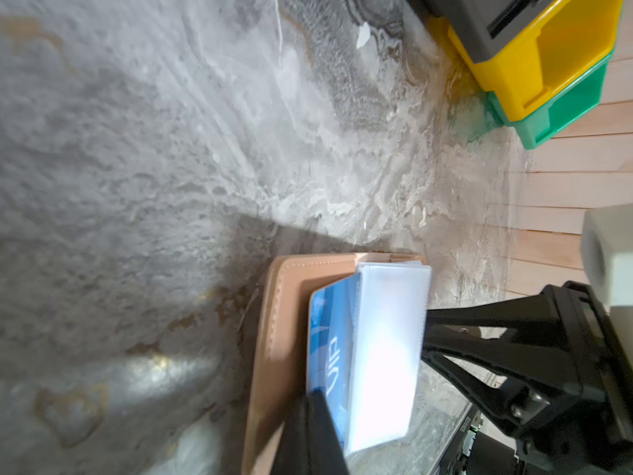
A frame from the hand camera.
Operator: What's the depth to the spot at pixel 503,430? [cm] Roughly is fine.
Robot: approximately 18 cm
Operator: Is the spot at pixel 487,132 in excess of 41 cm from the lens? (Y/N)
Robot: N
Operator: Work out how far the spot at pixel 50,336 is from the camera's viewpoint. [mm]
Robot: approximately 59 mm
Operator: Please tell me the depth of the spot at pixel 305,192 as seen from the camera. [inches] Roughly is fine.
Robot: approximately 4 in
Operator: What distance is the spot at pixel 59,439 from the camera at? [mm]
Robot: approximately 62 mm
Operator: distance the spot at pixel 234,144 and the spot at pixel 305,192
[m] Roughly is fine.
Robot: approximately 0.03 m
